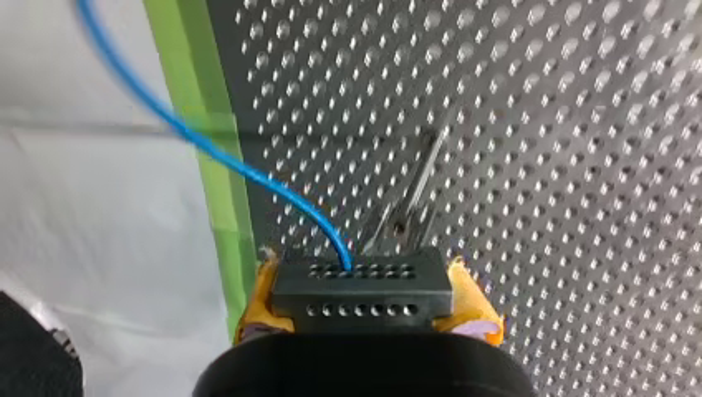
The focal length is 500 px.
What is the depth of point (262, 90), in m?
0.362
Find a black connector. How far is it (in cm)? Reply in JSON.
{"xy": [361, 296], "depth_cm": 11.0}
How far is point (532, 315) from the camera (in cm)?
38.9
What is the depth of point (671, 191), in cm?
31.7
